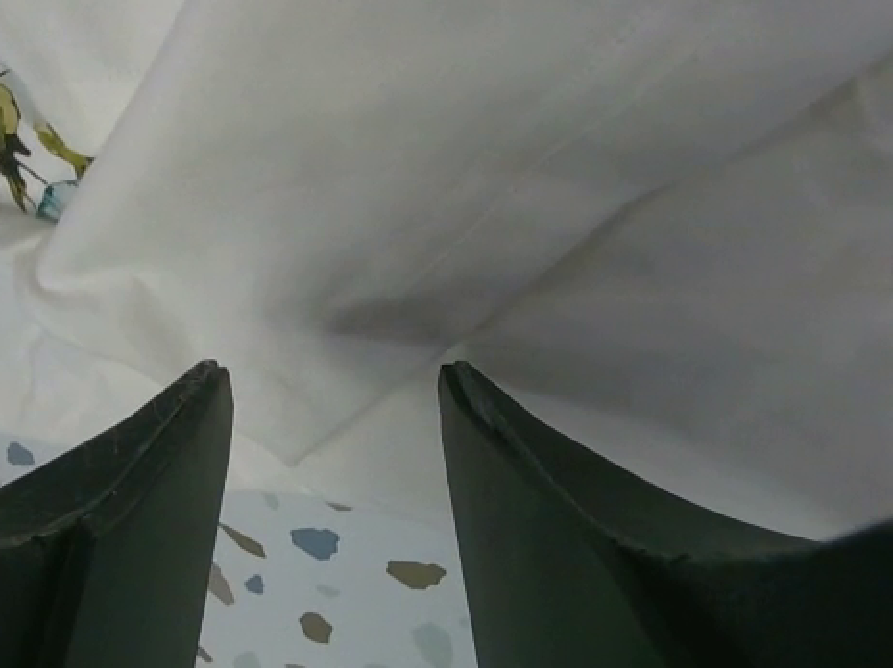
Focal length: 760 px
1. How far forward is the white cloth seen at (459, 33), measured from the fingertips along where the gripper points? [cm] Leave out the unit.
3
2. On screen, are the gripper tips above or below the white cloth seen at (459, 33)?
below
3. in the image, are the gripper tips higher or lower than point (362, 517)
higher
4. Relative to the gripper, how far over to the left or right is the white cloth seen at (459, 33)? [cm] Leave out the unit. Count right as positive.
2
